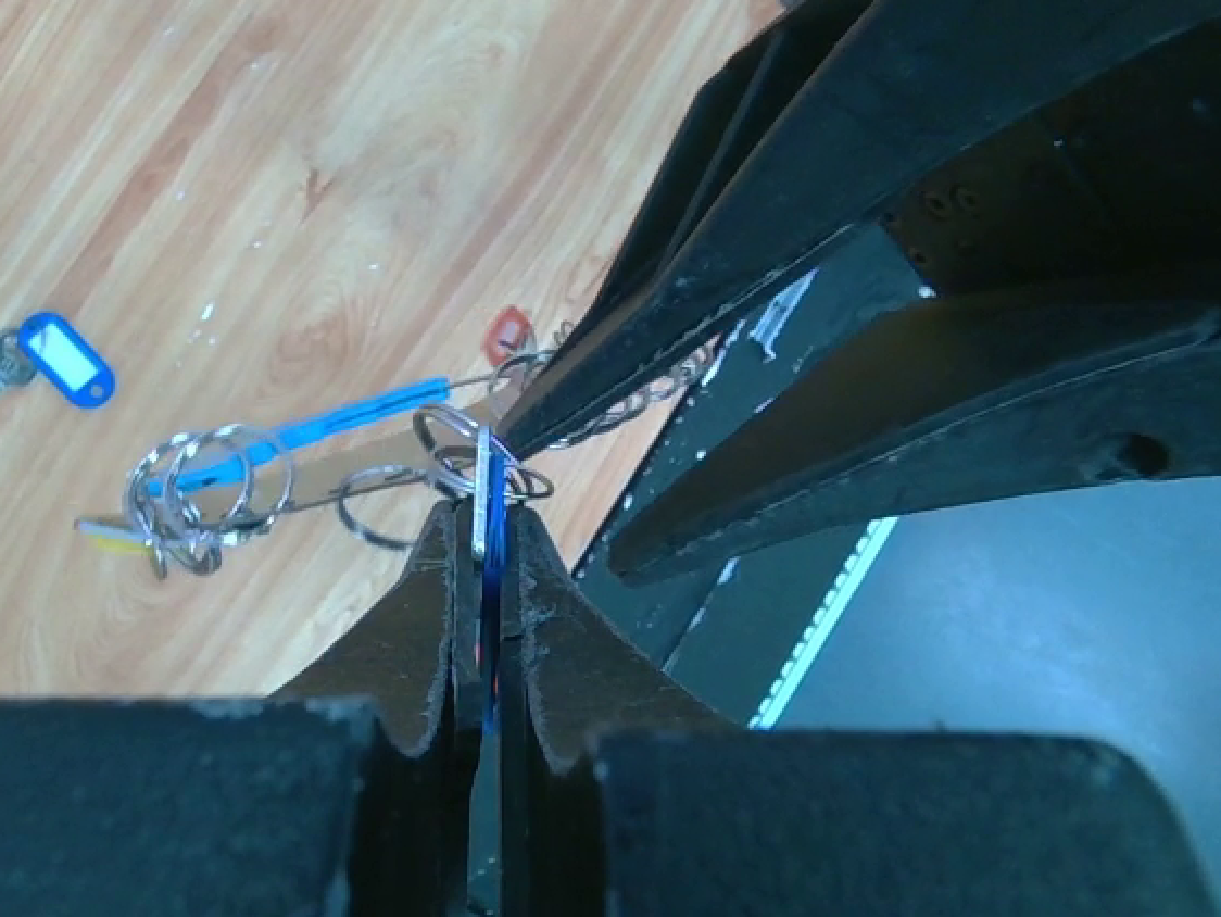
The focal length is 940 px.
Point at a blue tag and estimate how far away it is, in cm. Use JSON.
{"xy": [68, 361], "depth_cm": 41.3}
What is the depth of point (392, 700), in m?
0.074
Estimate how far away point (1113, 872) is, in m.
0.031
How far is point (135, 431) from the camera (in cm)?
42.4
